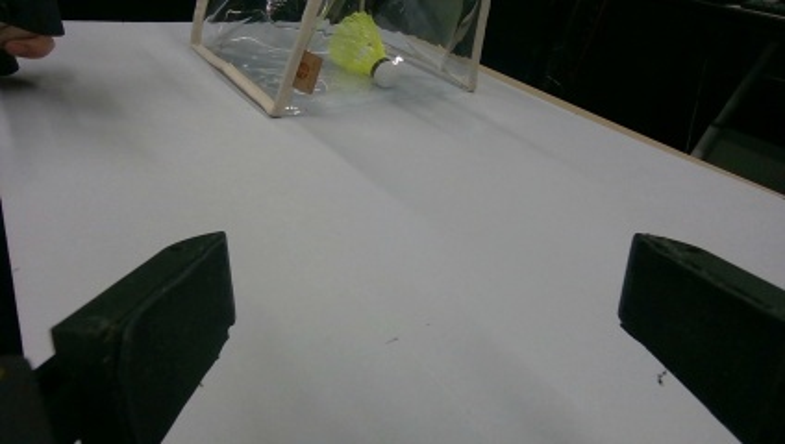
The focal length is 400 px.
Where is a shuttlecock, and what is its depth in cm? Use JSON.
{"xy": [358, 54], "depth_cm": 43.6}
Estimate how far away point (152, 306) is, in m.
0.060
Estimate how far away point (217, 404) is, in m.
0.145
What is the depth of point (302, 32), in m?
0.321
